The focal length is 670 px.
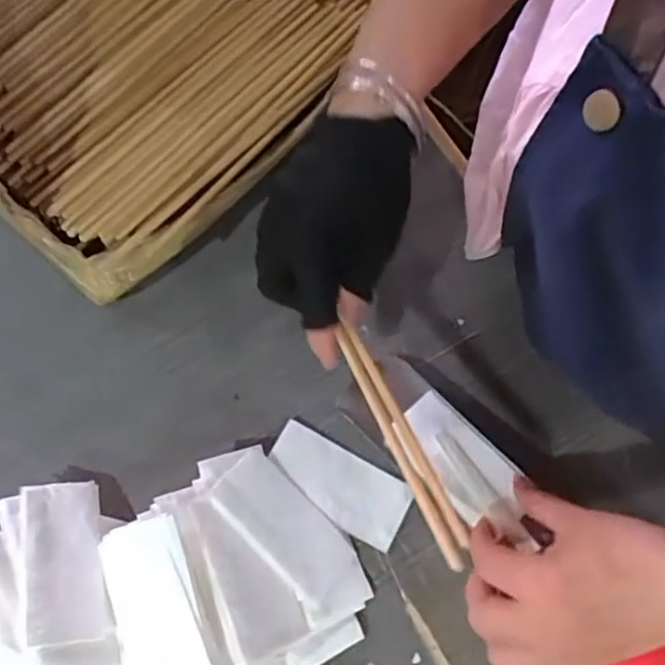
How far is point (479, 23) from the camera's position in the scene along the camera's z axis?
393mm

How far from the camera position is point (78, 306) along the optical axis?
18.56 inches

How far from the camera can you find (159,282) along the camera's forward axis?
47.6 cm

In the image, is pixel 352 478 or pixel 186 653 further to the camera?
pixel 352 478

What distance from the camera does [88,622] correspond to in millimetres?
386

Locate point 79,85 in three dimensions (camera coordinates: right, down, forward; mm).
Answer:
(-179, -175, 472)

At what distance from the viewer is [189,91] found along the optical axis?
0.452 metres

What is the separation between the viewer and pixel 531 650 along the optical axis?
0.343 meters

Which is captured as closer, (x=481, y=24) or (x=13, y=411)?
(x=481, y=24)

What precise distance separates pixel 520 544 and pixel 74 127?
400 millimetres

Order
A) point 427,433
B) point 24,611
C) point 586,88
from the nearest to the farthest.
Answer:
point 586,88 → point 24,611 → point 427,433

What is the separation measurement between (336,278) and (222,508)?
0.156 metres

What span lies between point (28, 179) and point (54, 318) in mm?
96

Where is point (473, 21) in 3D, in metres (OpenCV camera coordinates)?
(0.082, -0.180, 0.387)

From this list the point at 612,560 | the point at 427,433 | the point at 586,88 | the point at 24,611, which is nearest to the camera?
the point at 586,88

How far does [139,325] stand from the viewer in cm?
46.7

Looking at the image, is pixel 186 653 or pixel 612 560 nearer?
pixel 612 560

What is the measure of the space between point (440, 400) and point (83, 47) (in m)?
0.355

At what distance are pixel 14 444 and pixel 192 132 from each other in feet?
0.798

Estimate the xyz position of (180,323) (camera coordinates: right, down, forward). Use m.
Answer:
(-0.106, -0.006, 0.463)

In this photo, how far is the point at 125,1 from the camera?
1.583 ft

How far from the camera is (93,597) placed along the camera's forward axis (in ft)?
1.293

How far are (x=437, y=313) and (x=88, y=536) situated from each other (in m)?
0.268
